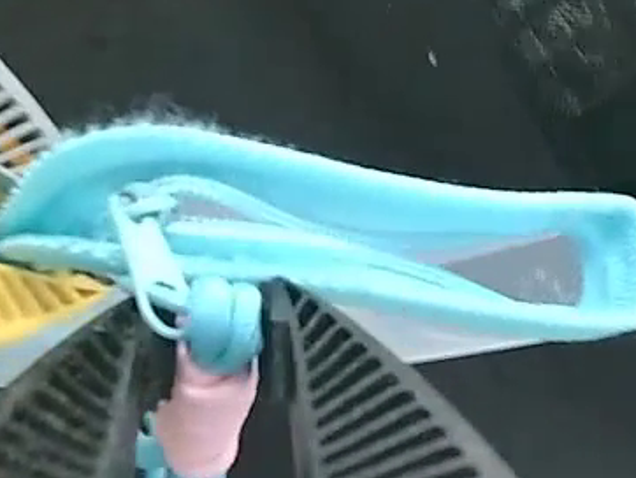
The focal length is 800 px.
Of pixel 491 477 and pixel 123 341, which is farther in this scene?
pixel 123 341

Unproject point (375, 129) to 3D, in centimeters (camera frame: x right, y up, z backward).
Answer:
(3.1, 6.0, -43.3)

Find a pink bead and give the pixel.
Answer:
(197, 417)

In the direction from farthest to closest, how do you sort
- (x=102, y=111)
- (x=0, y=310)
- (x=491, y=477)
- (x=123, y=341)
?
(x=102, y=111) → (x=0, y=310) → (x=123, y=341) → (x=491, y=477)

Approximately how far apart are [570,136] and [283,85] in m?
0.23

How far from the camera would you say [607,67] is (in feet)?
1.65

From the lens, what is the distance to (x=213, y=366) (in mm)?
125

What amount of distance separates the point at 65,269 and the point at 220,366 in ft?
0.17

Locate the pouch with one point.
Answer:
(417,241)

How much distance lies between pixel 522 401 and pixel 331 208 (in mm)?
293

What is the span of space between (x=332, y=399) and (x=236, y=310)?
2.9 cm

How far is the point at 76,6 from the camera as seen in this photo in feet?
1.17

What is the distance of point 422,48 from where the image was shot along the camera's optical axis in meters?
0.48

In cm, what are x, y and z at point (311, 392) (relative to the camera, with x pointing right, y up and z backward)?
(-0.1, -2.0, -10.5)

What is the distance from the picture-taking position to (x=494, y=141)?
0.48 metres

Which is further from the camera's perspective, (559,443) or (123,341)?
(559,443)

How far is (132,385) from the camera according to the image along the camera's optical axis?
0.11 m

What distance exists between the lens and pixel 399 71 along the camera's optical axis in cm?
46.1

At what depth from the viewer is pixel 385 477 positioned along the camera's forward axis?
0.09 metres
